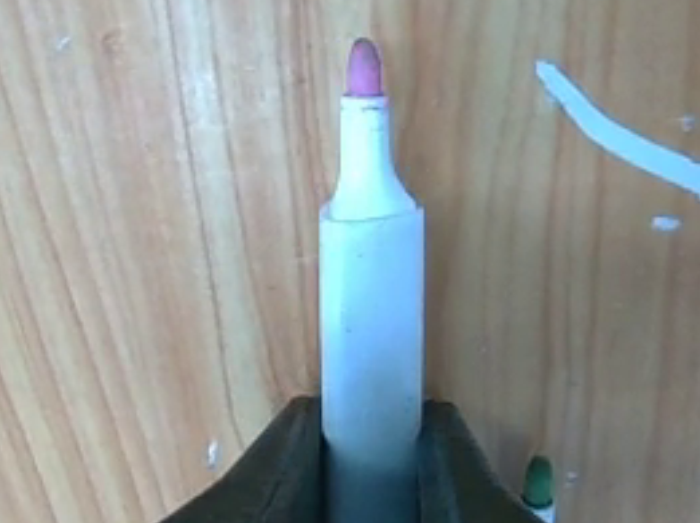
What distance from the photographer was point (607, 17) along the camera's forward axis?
0.123 m

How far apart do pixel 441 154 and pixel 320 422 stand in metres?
0.039

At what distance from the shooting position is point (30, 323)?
15.3cm

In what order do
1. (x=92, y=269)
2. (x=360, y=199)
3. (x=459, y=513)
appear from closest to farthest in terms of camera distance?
1. (x=459, y=513)
2. (x=360, y=199)
3. (x=92, y=269)

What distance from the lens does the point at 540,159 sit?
0.132m

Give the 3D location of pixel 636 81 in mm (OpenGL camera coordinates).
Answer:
(35, 22, -126)

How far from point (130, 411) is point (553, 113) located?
0.076 m

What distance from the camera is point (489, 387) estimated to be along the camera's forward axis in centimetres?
14.6

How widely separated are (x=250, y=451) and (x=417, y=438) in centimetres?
2.5

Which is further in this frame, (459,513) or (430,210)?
(430,210)

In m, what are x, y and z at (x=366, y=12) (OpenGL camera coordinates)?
(0.002, 0.030, -0.127)

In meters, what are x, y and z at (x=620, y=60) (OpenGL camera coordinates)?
(0.033, 0.024, -0.125)

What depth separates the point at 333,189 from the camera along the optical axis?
137mm

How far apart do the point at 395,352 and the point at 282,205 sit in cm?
2.5

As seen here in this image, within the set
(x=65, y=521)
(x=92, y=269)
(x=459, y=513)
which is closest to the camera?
(x=459, y=513)

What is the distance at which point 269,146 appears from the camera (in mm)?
136

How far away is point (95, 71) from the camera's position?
5.33 inches

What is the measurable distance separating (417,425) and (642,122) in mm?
48

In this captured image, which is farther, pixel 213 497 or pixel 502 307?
pixel 502 307

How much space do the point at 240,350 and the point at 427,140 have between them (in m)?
0.041

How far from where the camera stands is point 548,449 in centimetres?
14.9

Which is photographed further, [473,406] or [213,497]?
[473,406]

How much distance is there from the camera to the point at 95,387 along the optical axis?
156 millimetres
